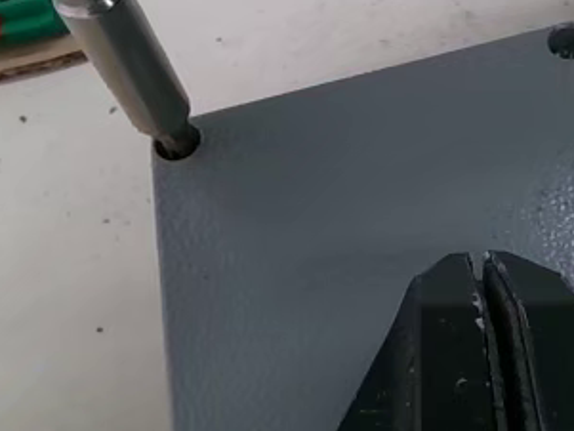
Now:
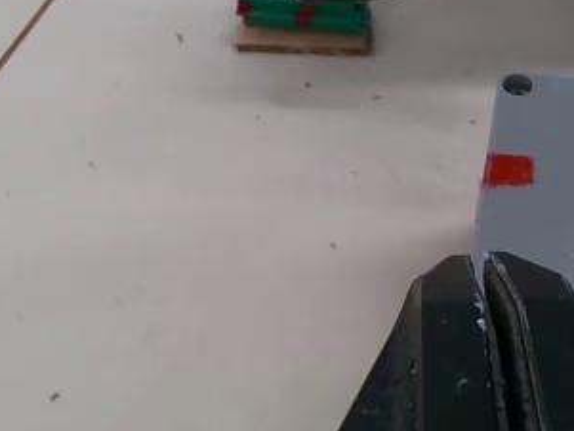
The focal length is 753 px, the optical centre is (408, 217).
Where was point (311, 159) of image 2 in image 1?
[47, 217]
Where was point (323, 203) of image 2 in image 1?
[74, 273]
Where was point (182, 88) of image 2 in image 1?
out of view
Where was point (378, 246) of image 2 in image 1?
[157, 311]
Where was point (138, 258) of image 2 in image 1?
out of view
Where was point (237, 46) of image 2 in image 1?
out of view
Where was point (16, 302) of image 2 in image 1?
out of view
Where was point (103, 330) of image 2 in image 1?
out of view
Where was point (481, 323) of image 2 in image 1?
on the gripper
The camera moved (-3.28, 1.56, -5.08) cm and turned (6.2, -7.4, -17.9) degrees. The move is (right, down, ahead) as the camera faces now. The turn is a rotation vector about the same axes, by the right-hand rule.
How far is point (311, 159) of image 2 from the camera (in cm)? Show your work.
Match in image 1: (47, 217)
Lens distortion: small
With the camera's turn undone = (47, 217) rotated by (-6.2, 7.4, 17.9) degrees = (163, 205)
Shift in x = 163 - 311 = -148 px
Pixels from centre = 163 - 408 = -245 px
Depth = (focal length * move right - pixels from centre * move ahead) / shift = (753 * (-3.28) - (-245) * (-5.08)) / (-148) = (-2469.84 - 1244.6) / (-148) = -3714.44 / (-148) = 25.1 cm
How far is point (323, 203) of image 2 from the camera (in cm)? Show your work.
Match in image 1: (74, 273)
Lens distortion: small
With the camera's turn undone = (74, 273) rotated by (-6.2, 7.4, 17.9) degrees = (168, 263)
Shift in x = 168 - 323 = -155 px
Pixels from centre = 168 - 408 = -240 px
Depth = (focal length * move right - pixels from centre * move ahead) / shift = (753 * (-3.28) - (-240) * (-5.08)) / (-155) = (-2469.84 - 1219.2) / (-155) = -3689.04 / (-155) = 23.8 cm
